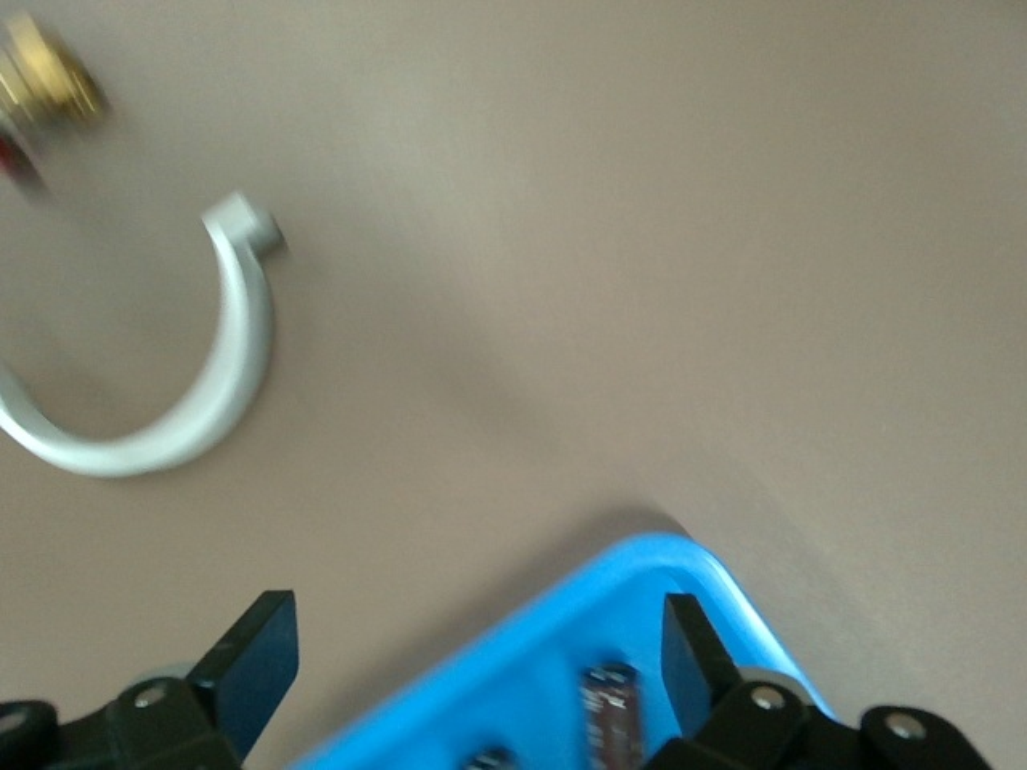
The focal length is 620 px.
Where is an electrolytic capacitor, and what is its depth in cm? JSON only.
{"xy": [607, 685], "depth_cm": 29.1}
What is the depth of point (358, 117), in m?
0.34
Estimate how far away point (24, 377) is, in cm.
35.2
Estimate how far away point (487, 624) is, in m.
0.32
